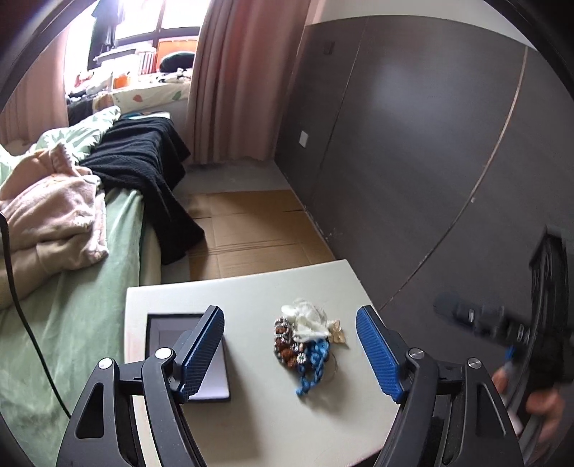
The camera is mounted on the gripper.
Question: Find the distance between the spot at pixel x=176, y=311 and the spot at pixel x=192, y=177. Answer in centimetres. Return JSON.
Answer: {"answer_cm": 127.7}

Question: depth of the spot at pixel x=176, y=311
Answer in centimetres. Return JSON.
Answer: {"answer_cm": 30.5}

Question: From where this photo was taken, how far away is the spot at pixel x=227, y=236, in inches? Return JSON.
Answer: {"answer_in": 41.1}

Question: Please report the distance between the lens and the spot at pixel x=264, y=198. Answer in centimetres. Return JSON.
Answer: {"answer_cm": 131.7}

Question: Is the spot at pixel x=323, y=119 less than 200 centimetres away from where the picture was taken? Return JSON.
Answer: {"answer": true}

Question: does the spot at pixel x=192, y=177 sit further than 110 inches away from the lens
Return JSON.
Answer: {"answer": false}

